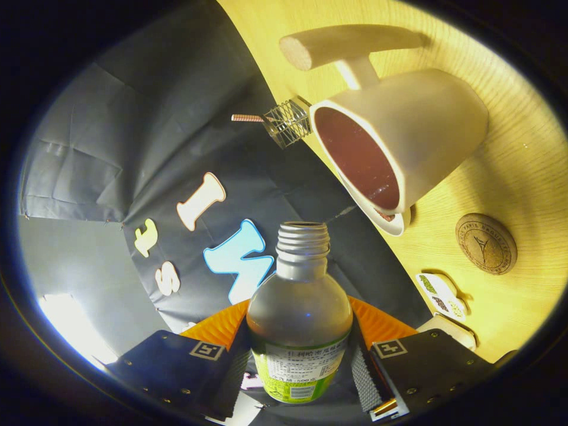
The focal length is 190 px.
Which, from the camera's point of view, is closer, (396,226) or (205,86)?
(396,226)

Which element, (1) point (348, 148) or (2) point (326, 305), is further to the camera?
(1) point (348, 148)

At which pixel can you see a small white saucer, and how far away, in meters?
(395,222), 0.331 meters

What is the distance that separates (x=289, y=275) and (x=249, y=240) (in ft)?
2.104

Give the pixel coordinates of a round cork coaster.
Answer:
[486, 243]

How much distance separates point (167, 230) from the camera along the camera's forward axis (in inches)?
36.13

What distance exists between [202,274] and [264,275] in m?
0.324

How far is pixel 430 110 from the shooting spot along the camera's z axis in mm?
60

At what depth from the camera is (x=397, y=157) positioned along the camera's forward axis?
0.065 metres

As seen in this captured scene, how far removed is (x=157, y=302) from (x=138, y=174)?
2.951 feet

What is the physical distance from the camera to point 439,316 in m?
0.321

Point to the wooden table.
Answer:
(531, 165)

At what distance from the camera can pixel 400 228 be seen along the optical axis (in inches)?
12.23

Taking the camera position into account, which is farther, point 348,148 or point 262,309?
point 348,148

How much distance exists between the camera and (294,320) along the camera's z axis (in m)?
0.084

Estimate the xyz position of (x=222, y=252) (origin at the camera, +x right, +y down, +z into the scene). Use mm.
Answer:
(-258, 186, 762)

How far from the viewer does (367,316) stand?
0.316 feet

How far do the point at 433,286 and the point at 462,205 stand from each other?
0.251 m

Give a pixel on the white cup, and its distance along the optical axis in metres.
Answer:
[413, 135], 0.063 metres

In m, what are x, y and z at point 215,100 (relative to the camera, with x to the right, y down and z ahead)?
(-0.310, -0.558, 0.669)

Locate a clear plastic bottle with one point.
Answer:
[300, 319]

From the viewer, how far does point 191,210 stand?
0.859m
